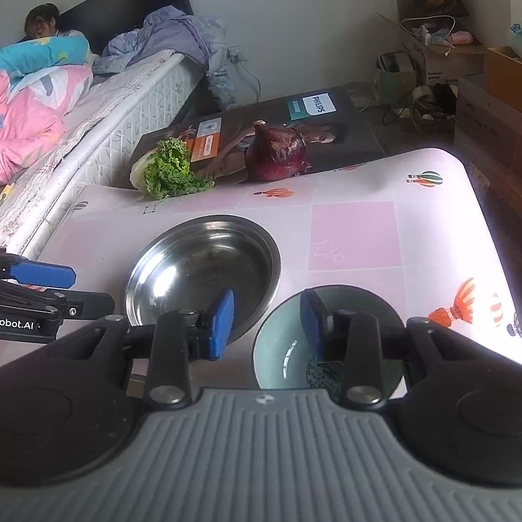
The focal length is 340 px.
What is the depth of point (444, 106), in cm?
119.2
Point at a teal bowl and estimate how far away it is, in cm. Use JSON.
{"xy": [284, 364], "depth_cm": 24.2}
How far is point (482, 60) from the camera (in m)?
1.096
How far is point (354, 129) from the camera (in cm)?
62.0
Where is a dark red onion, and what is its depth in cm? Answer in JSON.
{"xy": [276, 151], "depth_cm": 49.9}
